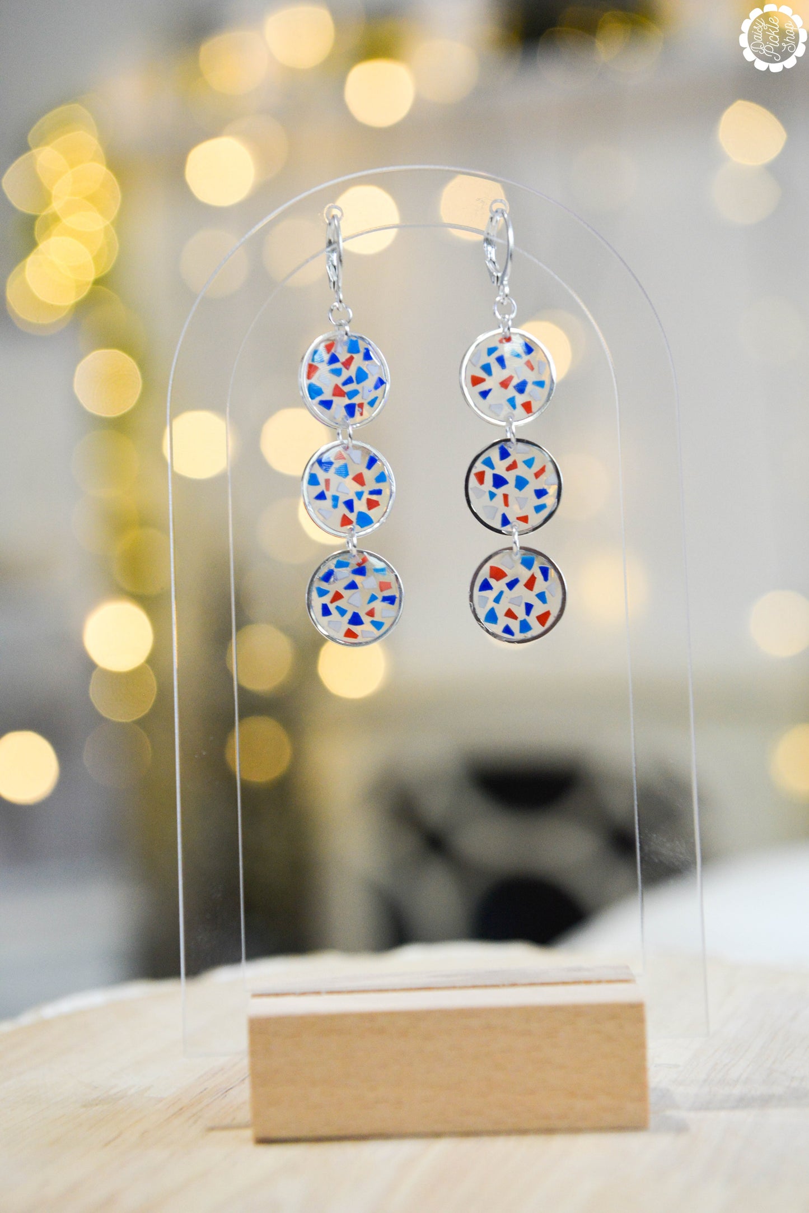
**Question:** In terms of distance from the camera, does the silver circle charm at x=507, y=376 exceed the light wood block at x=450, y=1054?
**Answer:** Yes.

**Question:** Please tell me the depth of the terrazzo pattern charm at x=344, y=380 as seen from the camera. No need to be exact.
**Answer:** Depth: 10 inches.

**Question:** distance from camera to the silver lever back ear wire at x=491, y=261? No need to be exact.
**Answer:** Around 10 inches.

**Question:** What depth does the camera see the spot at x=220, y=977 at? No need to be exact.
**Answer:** Estimated at 10 inches.

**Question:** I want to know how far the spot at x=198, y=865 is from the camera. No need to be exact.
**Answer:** It's roughly 10 inches from the lens.

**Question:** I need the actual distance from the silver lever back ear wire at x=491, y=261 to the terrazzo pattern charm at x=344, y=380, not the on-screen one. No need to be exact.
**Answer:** I get 1 inch.

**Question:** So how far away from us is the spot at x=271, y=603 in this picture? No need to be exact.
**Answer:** 11 inches or so.

